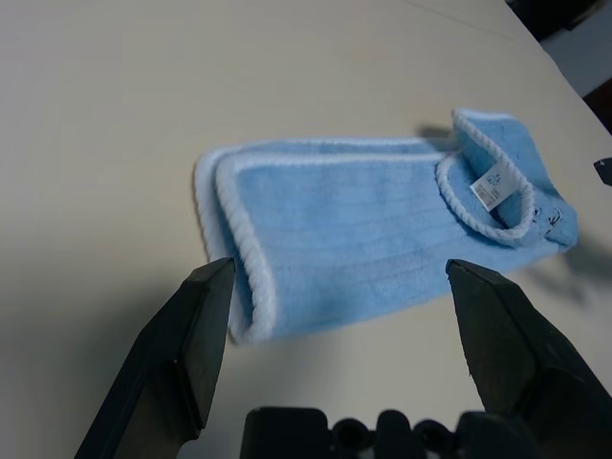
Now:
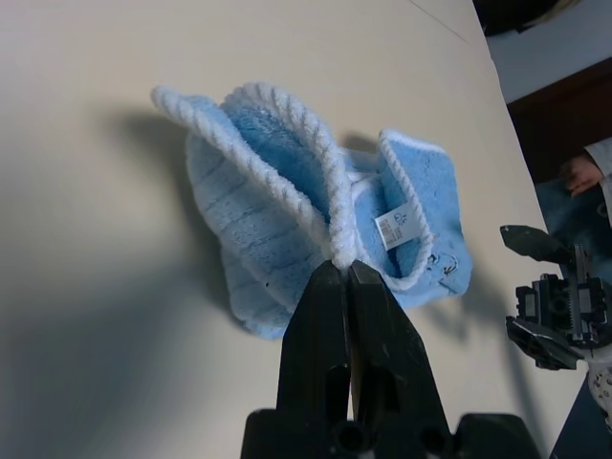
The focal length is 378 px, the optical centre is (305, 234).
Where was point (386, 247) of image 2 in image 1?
[487, 208]
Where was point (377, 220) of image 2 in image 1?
[472, 187]
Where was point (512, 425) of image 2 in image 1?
on the gripper
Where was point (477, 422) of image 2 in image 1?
on the gripper
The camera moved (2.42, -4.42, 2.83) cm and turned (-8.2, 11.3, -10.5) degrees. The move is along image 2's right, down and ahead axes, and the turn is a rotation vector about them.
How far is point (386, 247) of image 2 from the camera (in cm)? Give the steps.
Same point in image 1: (487, 208)
Lens distortion: small
Corrected for the turn = (487, 208) rotated by (8.2, -11.3, 10.5) degrees = (411, 182)
Shift in y = 182 - 247 = -65 px
Pixels from centre = 182 - 234 = -52 px
Depth = (focal length × move down - pixels from centre × move ahead) / shift = (378 × (-4.42) - (-52) × 2.83) / (-65) = (-1670.76 - (-147.16)) / (-65) = -1523.6 / (-65) = 23.4 cm
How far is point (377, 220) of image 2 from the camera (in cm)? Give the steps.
Same point in image 1: (472, 187)
Lens distortion: small
Corrected for the turn = (472, 187) rotated by (8.2, -11.3, 10.5) degrees = (402, 159)
Shift in y = 159 - 220 = -61 px
Pixels from centre = 159 - 234 = -75 px
Depth = (focal length × move down - pixels from centre × move ahead) / shift = (378 × (-4.42) - (-75) × 2.83) / (-61) = (-1670.76 - (-212.25)) / (-61) = -1458.51 / (-61) = 23.9 cm
